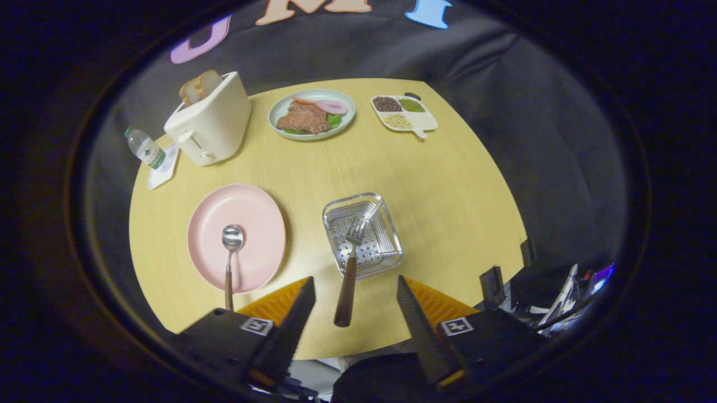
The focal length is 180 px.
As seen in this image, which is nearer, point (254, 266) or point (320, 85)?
point (254, 266)

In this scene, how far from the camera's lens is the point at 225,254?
246 mm

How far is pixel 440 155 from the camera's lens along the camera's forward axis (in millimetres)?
391

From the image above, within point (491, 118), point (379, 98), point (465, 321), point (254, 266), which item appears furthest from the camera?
point (491, 118)

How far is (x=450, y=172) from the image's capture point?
1.237 ft

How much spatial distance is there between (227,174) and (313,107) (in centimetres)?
25.6

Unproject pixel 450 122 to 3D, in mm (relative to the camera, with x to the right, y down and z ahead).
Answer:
(266, -300, 453)

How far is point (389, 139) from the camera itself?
0.388 meters

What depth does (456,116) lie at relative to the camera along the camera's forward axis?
0.476 meters

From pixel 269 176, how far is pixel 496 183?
53.9 centimetres

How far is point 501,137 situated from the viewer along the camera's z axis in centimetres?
52.0

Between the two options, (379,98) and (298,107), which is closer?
(298,107)

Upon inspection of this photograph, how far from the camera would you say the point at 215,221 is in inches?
10.16

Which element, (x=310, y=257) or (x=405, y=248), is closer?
(x=310, y=257)

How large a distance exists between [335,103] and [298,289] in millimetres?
465

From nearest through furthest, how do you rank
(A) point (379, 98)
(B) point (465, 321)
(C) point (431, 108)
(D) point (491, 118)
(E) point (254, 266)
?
1. (B) point (465, 321)
2. (E) point (254, 266)
3. (A) point (379, 98)
4. (C) point (431, 108)
5. (D) point (491, 118)

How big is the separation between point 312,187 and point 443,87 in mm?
800

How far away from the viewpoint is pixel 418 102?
1.434 ft

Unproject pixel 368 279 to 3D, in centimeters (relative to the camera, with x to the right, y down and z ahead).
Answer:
(1.0, 13.2, 28.0)

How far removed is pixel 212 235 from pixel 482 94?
41.40 inches

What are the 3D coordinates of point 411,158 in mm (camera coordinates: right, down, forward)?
(106, -127, 376)

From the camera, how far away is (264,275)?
0.792ft

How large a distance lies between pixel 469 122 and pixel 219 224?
0.990m
